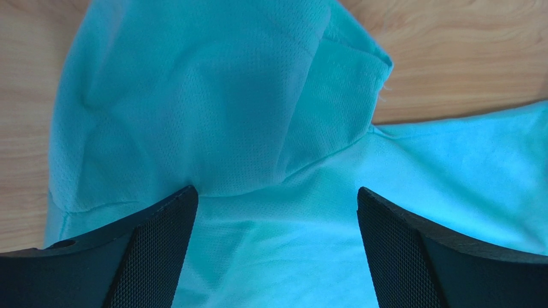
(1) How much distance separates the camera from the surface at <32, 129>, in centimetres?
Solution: 11.7
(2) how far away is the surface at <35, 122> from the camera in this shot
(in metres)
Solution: 0.117
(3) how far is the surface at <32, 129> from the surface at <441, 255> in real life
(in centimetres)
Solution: 15.8
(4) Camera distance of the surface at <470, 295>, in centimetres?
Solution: 6.0
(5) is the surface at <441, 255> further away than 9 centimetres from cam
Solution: no
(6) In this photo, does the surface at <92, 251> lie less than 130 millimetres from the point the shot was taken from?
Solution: yes
